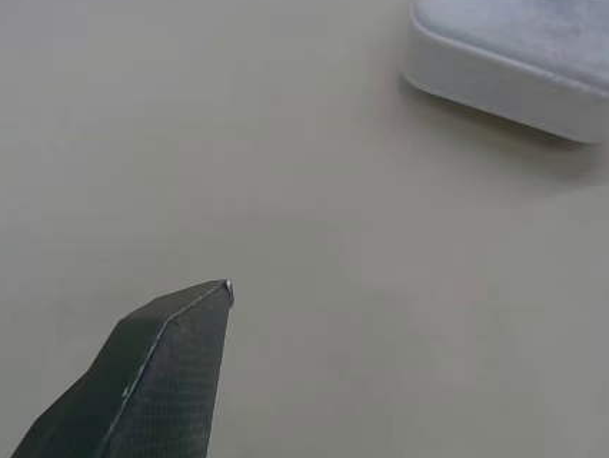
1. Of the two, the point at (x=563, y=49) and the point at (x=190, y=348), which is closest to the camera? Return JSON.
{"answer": "point at (x=190, y=348)"}
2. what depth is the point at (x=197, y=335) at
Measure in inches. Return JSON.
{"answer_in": 3.4}
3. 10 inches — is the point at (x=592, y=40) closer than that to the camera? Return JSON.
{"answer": true}
